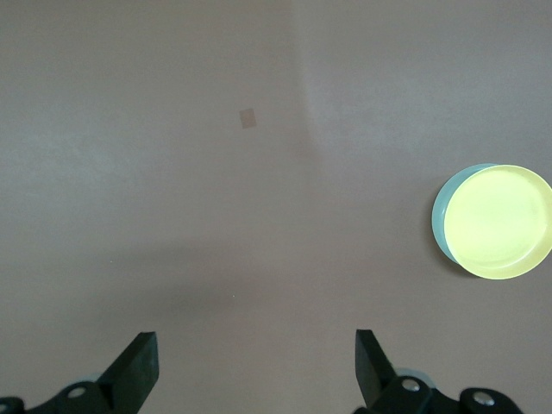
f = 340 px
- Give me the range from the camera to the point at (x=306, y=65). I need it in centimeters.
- 54 centimeters.
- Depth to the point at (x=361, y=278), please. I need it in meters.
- 0.57 meters.
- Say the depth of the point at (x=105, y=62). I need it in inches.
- 21 inches.
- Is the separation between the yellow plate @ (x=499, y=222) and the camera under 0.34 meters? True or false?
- False.
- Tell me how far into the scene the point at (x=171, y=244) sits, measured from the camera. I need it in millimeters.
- 571 millimeters.
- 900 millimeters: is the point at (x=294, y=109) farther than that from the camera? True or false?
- False.
